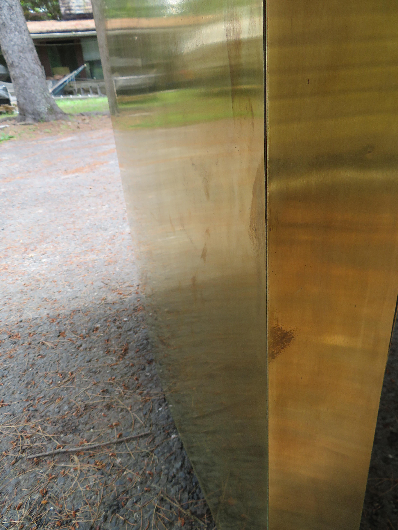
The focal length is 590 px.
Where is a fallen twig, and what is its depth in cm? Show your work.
Pixel: (88, 446)
Edges: (26, 457), (150, 433)
Apparent span = sqrt((150 - 26)**2 + (457 - 433)**2) = 126 px
True span ~ 39.0 cm
Distance = focal length * true span / apparent span = 590 * 39.0 / 126 = 182.6 cm
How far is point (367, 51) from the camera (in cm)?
71.8
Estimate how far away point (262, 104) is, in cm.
73.4
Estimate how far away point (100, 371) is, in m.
2.243
